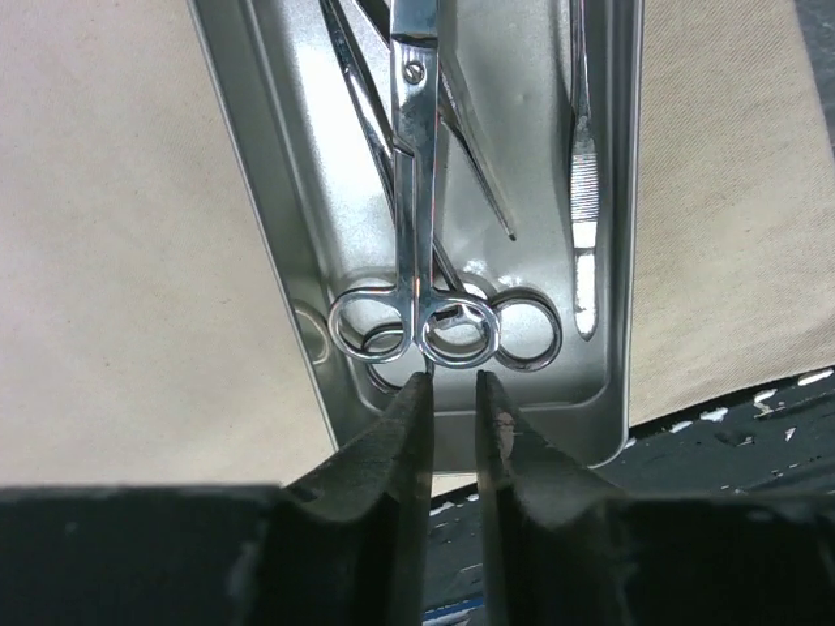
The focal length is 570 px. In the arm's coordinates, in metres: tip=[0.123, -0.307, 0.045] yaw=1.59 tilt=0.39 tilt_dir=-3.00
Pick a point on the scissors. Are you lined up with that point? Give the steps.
Scissors: at (429, 309)
Where the gripper would land: (458, 328)
Error right in the image ≈ -0.008 m
Error up in the image ≈ 0.007 m
Image right, in the arm's axes = (cos(yaw), sin(yaw)) = (cos(1.59), sin(1.59)) = (-0.019, 1.000)
Image up, in the arm's axes = (-sin(yaw), cos(yaw)) = (-1.000, -0.019)
Move = error right × image right + error up × image up = -0.008 × (-0.019, 1.000) + 0.007 × (-1.000, -0.019) = (-0.007, -0.008) m
Target = tip + move = (0.123, -0.307) + (-0.007, -0.008) = (0.116, -0.315) m
Length of the move = √((-0.007)² + (-0.008)²) = 0.011 m
Lined up (within 0.02 m)? 0.011 < 0.02, so yes
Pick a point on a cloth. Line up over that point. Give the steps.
Cloth: at (99, 357)
Where the gripper would land: (458, 328)
Error right in the image ≈ -0.123 m
Error up in the image ≈ -0.017 m
Image right, in the arm's axes = (cos(yaw), sin(yaw)) = (cos(1.59), sin(1.59)) = (-0.019, 1.000)
Image up, in the arm's axes = (-sin(yaw), cos(yaw)) = (-1.000, -0.019)
Move = error right × image right + error up × image up = -0.123 × (-0.019, 1.000) + (-0.017) × (-1.000, -0.019) = (0.019, -0.123) m
Target = tip + move = (0.123, -0.307) + (0.019, -0.123) = (0.142, -0.430) m
Length of the move = √(0.019² + (-0.123)²) = 0.124 m
Lined up before moving (within 0.02 m)? 0.124 ≥ 0.02, so no
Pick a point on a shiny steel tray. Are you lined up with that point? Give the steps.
Shiny steel tray: at (311, 176)
Where the gripper would land: (458, 328)
Error right in the image ≈ -0.040 m
Error up in the image ≈ 0.047 m
Image right, in the arm's axes = (cos(yaw), sin(yaw)) = (cos(1.59), sin(1.59)) = (-0.019, 1.000)
Image up, in the arm's axes = (-sin(yaw), cos(yaw)) = (-1.000, -0.019)
Move = error right × image right + error up × image up = -0.040 × (-0.019, 1.000) + 0.047 × (-1.000, -0.019) = (-0.046, -0.041) m
Target = tip + move = (0.123, -0.307) + (-0.046, -0.041) = (0.077, -0.348) m
Length of the move = √((-0.046)² + (-0.041)²) = 0.062 m
Lined up (within 0.02 m)? 0.062 ≥ 0.02, so no
